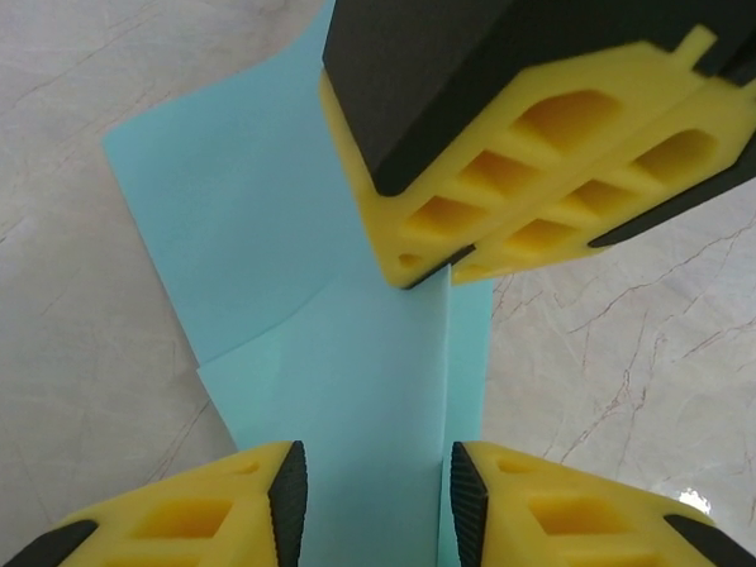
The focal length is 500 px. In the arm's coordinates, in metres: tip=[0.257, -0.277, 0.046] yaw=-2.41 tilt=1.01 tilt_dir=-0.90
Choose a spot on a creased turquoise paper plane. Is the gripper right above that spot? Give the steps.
Creased turquoise paper plane: pixel (340, 361)
Spot straight below the gripper: (367, 490)
Offset right in the picture: about -0.007 m
Offset up in the picture: about 0.032 m
Picture right, in the arm's axes = (cos(yaw), sin(yaw)) = (cos(-2.41), sin(-2.41)) = (-0.744, -0.668)
Picture up, in the arm's axes = (-sin(yaw), cos(yaw)) = (0.668, -0.744)
Move = offset right * picture right + offset up * picture up = -0.007 * (-0.744, -0.668) + 0.032 * (0.668, -0.744) = (0.027, -0.019) m
New position = tip + move = (0.257, -0.277) + (0.027, -0.019) = (0.284, -0.296) m
Length of the move = sqrt(0.027^2 + (-0.019)^2) = 0.033 m
Lined up (within 0.02 m)? 0.033 >= 0.02, so no
